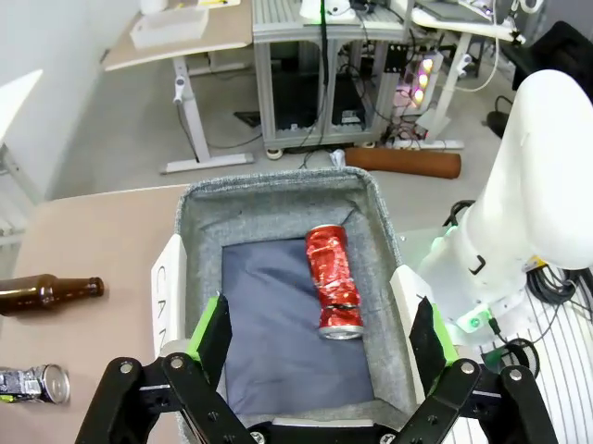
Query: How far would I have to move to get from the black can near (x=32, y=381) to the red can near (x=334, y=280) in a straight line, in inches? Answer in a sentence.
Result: The black can near (x=32, y=381) and the red can near (x=334, y=280) sit about 15.3 inches from each other.
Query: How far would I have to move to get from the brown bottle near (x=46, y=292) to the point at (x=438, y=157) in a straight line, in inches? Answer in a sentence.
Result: The brown bottle near (x=46, y=292) and the point at (x=438, y=157) sit about 67.3 inches from each other.
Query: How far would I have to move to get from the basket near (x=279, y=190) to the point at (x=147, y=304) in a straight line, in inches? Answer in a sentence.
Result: The basket near (x=279, y=190) and the point at (x=147, y=304) sit about 8.7 inches from each other.
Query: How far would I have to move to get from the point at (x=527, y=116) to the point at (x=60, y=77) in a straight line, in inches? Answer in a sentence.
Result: The point at (x=527, y=116) and the point at (x=60, y=77) sit about 103.7 inches from each other.
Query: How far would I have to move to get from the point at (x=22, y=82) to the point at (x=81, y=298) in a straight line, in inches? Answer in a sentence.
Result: The point at (x=22, y=82) and the point at (x=81, y=298) sit about 35.1 inches from each other.
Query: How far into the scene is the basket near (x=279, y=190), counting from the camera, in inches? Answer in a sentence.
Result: The camera's distance to the basket near (x=279, y=190) comes out to 15.2 inches.
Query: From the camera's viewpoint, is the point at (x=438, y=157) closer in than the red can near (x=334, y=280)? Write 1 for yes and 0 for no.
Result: 0
